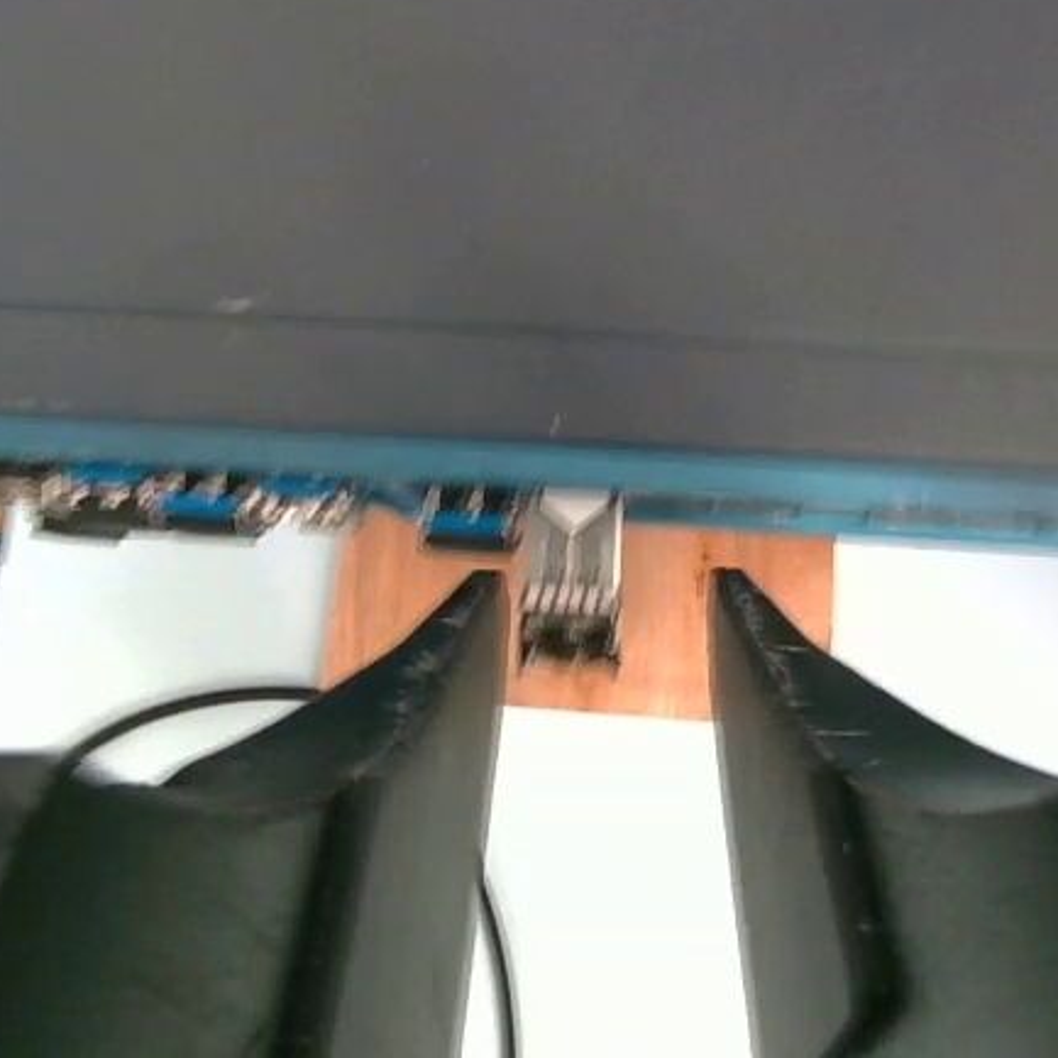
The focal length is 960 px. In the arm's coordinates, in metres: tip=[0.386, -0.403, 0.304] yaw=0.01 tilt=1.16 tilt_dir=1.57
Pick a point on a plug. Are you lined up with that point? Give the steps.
Plug: pixel (572, 590)
Spot straight below the gripper: (604, 592)
Offset right in the picture ≈ -0.004 m
Offset up in the picture ≈ -0.001 m
Picture right, in the arm's axes = (cos(yaw), sin(yaw)) = (cos(0.01), sin(0.01)) = (1.000, 0.010)
Picture up, in the arm's axes = (-sin(yaw), cos(yaw)) = (-0.010, 1.000)
Move = offset right × picture right + offset up × picture up = -0.004 × (1.000, 0.010) + (-0.001) × (-0.010, 1.000) = (-0.004, -0.001) m
New position = tip + move = (0.386, -0.403) + (-0.004, -0.001) = (0.382, -0.404) m
Length of the move = √((-0.004)² + (-0.001)²) = 0.004 m
Lined up (within 0.02 m)? 0.004 < 0.02, so yes
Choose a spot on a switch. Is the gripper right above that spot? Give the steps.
Switch: pixel (609, 128)
Spot straight below the gripper: (604, 592)
Offset right in the picture ≈ 0.002 m
Offset up in the picture ≈ 0.063 m
Picture right, in the arm's axes = (cos(yaw), sin(yaw)) = (cos(0.01), sin(0.01)) = (1.000, 0.010)
Picture up, in the arm's axes = (-sin(yaw), cos(yaw)) = (-0.010, 1.000)
Move = offset right × picture right + offset up × picture up = 0.002 × (1.000, 0.010) + 0.063 × (-0.010, 1.000) = (0.001, 0.063) m
New position = tip + move = (0.386, -0.403) + (0.001, 0.063) = (0.387, -0.340) m
Length of the move = √(0.001² + 0.063²) = 0.063 m
Lined up (within 0.02 m)? 0.063 ≥ 0.02, so no
